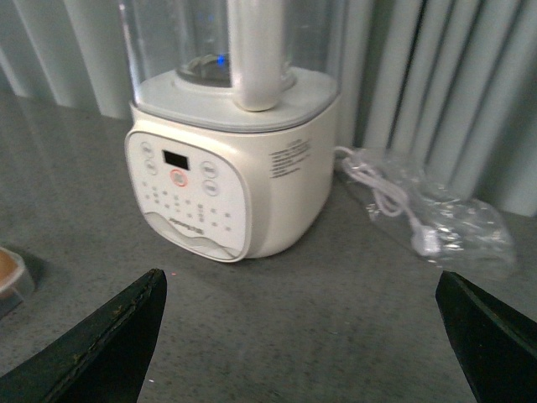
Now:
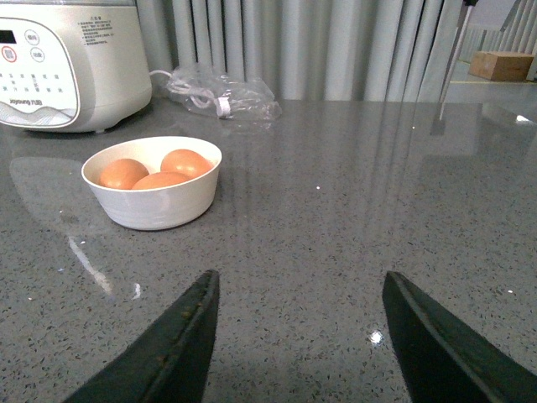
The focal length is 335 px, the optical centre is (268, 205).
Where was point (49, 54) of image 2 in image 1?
[224, 191]
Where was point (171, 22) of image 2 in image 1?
[370, 84]
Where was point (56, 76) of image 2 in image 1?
[227, 215]
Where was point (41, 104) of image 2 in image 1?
[202, 234]
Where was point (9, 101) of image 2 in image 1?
[169, 218]
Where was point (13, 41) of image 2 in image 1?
[186, 167]
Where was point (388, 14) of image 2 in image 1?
out of view
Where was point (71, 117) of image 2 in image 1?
[233, 257]
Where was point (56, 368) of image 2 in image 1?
out of view
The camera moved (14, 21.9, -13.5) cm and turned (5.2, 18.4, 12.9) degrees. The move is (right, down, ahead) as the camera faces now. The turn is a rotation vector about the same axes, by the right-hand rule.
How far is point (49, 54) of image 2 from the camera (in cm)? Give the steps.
In image 1: (224, 191)
Lens distortion: small
With the camera's turn undone = (224, 191) rotated by (-5.2, -18.4, -12.9) degrees = (107, 246)
Parallax in y = 246 - 54 = 192 px
Pixels from centre = 246 - 205 = 41 px
Depth = (focal length * move down - pixels from centre * move ahead) / parallax = (335 * 21.9 - 41 * (-13.5)) / 192 = (7336.5 - (-553.5)) / 192 = 7890 / 192 = 41.1 cm
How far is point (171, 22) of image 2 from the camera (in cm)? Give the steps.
In image 1: (370, 84)
Lens distortion: small
With the camera's turn undone = (370, 84) rotated by (-5.2, -18.4, -12.9) degrees = (235, 114)
Parallax in y = 114 - 22 = 92 px
Pixels from centre = 114 - 205 = -91 px
Depth = (focal length * move down - pixels from centre * move ahead) / parallax = (335 * 21.9 - (-91) * (-13.5)) / 92 = (7336.5 - 1228.5) / 92 = 6108 / 92 = 66.4 cm
